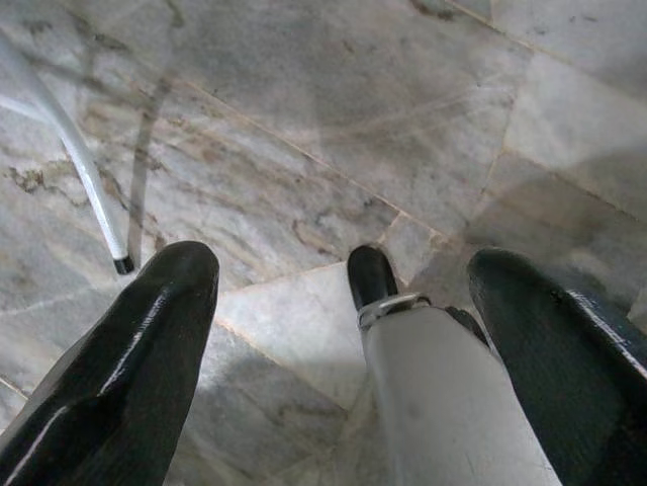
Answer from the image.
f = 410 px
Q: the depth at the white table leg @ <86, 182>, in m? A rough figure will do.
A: around 0.61 meters
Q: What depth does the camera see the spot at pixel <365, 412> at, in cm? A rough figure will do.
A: around 65 centimeters
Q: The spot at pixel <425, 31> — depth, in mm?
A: around 644 millimeters
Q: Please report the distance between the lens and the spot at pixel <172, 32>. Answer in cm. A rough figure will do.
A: around 68 centimeters
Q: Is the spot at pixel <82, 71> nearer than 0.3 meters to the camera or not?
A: no
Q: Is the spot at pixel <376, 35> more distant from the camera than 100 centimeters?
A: no
